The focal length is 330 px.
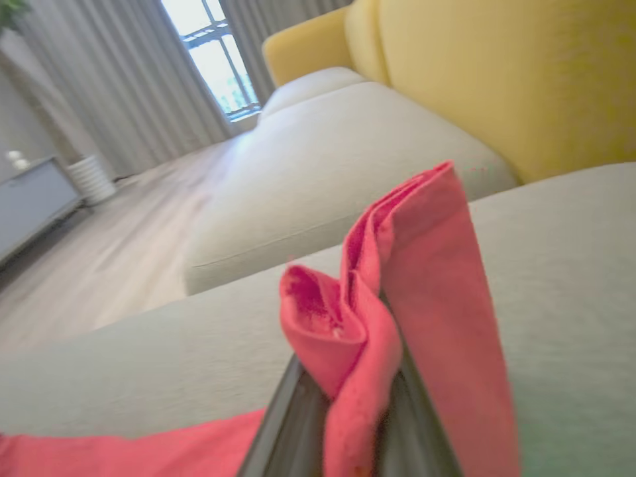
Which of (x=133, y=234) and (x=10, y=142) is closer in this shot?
(x=133, y=234)

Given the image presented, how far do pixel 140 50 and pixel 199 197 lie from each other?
2.010 m

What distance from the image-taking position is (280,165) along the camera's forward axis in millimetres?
694

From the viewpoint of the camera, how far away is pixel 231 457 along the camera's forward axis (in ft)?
0.520

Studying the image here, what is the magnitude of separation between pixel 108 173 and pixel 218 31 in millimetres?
1822

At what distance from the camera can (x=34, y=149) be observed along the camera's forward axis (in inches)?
111.65

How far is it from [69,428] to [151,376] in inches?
2.60

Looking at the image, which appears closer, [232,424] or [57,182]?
[232,424]

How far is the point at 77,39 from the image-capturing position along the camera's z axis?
10.195 feet

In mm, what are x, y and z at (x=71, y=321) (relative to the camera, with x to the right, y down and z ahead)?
(-943, 320, 1294)

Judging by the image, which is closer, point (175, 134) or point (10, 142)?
point (10, 142)

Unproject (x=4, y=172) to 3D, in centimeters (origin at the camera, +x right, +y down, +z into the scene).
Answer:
(-228.3, -47.9, 254.3)

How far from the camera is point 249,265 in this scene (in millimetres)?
500

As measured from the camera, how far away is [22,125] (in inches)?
110.36

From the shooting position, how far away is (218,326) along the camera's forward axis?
0.294 m

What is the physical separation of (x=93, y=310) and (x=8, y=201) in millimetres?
1377

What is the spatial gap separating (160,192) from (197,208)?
2.691 ft

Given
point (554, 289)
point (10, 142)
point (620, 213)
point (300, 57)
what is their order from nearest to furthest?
point (554, 289)
point (620, 213)
point (300, 57)
point (10, 142)

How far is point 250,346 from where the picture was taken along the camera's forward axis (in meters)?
0.252

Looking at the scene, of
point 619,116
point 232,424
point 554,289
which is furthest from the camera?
point 619,116

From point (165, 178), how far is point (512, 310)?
3.113 metres

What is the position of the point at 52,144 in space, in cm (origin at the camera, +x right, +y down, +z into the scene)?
(-227.9, -80.1, 301.2)

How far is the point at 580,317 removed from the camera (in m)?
0.172
